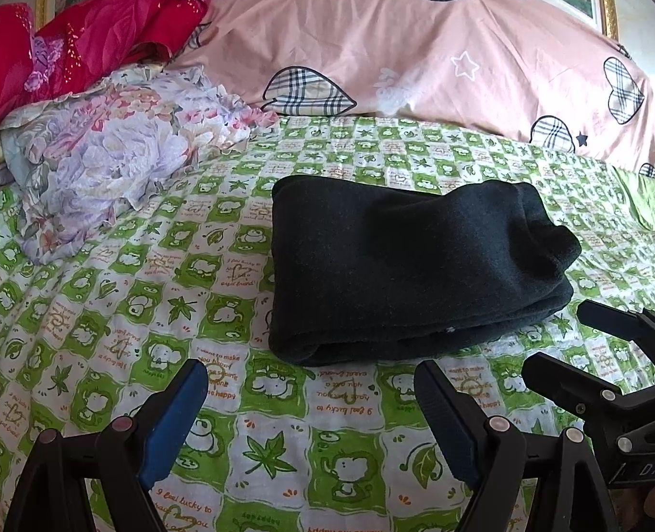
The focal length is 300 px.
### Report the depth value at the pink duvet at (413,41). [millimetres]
Maybe 410 millimetres.

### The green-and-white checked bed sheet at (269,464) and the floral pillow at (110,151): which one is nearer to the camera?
the green-and-white checked bed sheet

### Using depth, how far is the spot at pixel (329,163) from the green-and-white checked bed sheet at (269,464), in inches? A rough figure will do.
Approximately 14 inches.

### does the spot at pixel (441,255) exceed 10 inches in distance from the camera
No

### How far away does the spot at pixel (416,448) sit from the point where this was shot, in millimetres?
The depth is 129 millimetres.

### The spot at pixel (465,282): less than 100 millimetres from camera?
No

